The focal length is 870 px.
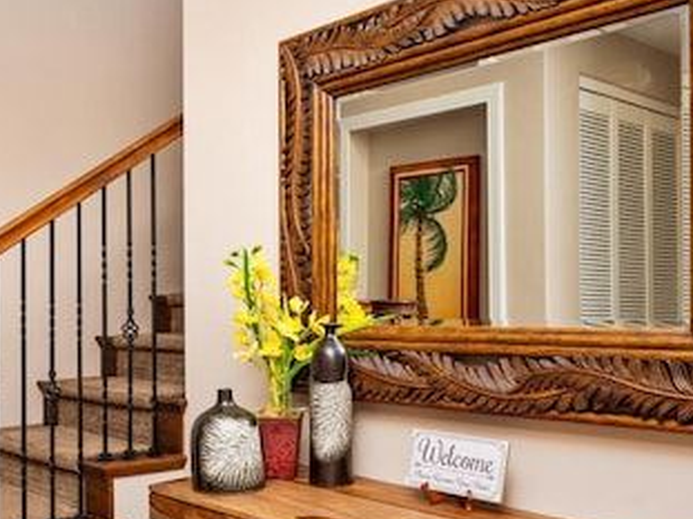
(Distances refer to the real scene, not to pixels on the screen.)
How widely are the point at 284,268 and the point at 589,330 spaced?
0.84m

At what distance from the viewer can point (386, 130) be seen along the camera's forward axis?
2.06 meters

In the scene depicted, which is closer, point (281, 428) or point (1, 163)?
point (281, 428)

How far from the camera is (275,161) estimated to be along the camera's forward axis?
231 cm

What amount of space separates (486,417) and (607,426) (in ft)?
0.90

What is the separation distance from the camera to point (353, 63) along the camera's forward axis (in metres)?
2.10

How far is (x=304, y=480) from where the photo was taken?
2.04 metres

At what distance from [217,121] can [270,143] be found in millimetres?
260

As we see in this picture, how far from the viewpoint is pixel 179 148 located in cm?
401

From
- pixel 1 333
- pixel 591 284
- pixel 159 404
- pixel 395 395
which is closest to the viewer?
pixel 591 284

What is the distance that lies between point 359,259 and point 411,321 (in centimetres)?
21

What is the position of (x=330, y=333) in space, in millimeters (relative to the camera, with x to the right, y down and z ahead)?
(-38, 170, 2006)

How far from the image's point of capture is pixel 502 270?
1.82m

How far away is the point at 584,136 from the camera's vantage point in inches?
67.7

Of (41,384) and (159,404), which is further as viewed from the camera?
(41,384)

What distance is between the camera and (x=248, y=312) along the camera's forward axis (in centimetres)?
207

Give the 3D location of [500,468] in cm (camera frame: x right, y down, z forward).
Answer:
(30, 41, 175)

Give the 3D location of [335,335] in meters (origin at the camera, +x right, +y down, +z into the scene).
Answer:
(-0.03, 0.18, 2.01)

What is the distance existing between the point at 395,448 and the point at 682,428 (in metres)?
0.68

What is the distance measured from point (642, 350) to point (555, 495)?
355 millimetres

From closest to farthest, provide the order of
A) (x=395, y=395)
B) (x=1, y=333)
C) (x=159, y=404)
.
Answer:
1. (x=395, y=395)
2. (x=159, y=404)
3. (x=1, y=333)

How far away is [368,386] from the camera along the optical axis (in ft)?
6.71

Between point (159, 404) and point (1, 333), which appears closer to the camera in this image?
point (159, 404)
